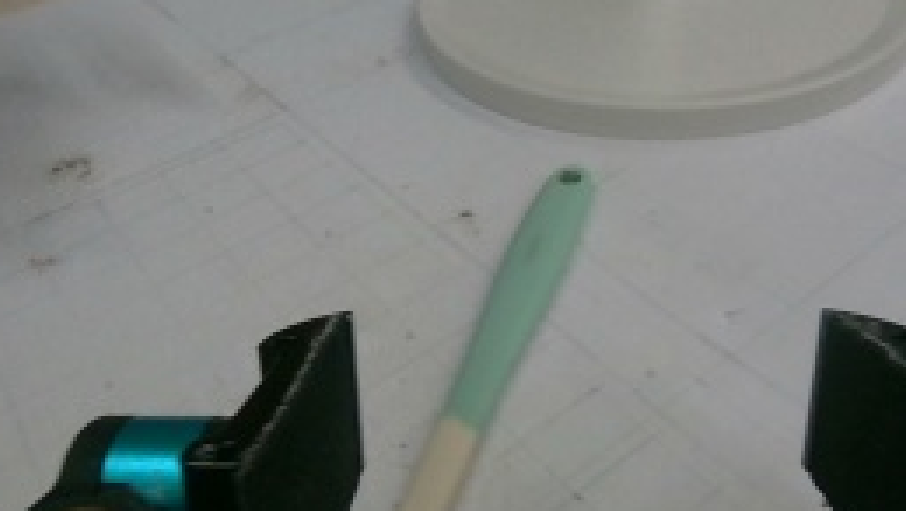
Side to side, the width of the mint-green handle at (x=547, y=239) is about 1.7 cm.
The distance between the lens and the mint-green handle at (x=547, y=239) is 22.6 cm.
